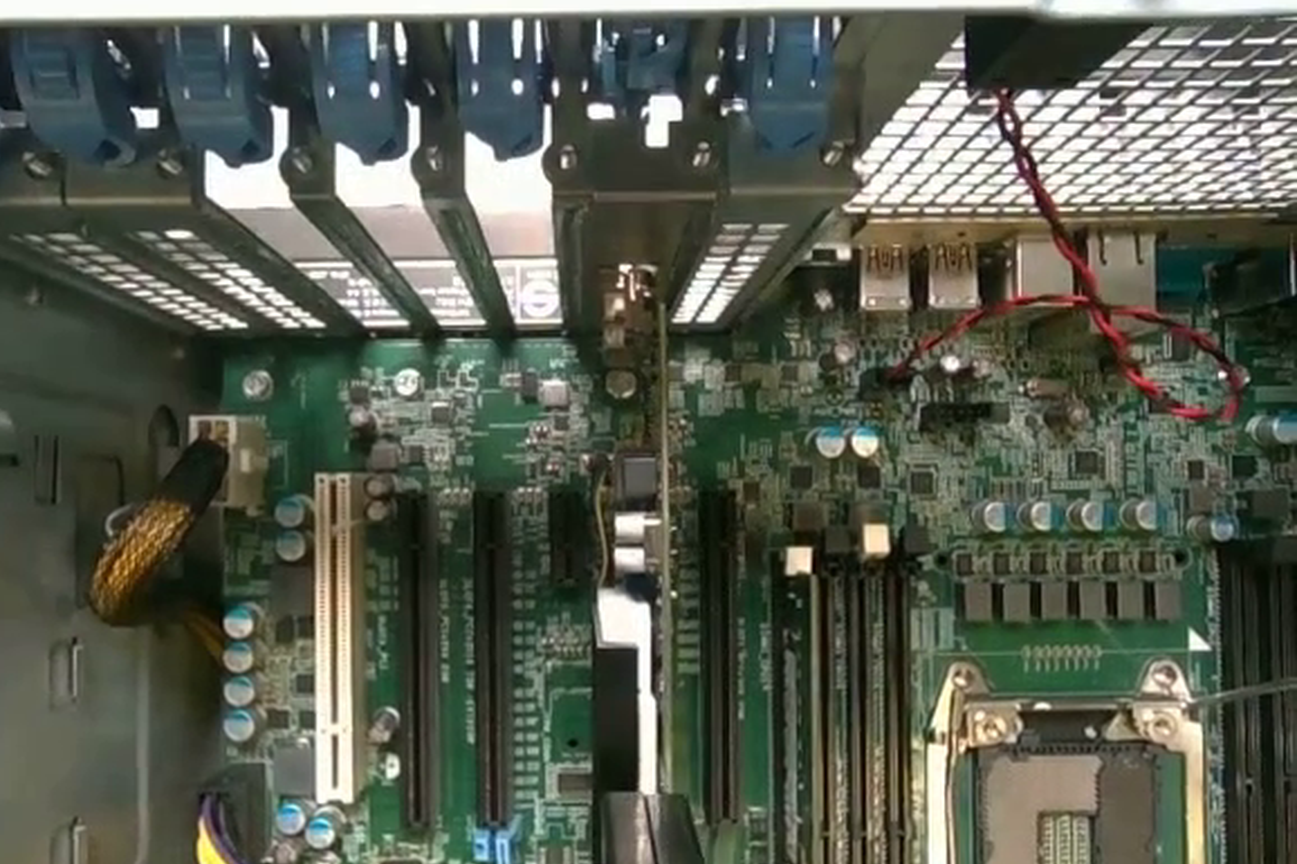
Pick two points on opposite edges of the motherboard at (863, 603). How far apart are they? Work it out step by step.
True span ≈ 27.6 cm
Edge pixels: (226, 551), (1221, 633)
Span in the image = √((1221 − 226)² + (633 − 551)²) = 998 px
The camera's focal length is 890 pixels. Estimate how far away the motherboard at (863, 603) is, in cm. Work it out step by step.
Depth = focal length × true span / span in the image = 890 × 27.6 / 998 = 24.6 cm
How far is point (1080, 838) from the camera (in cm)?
23.9
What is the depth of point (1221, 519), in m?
0.236
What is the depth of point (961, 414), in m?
0.237
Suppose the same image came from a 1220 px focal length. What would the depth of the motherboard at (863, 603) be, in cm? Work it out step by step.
Depth = focal length × true span / span in the image = 1220 × 27.6 / 998 = 33.7 cm
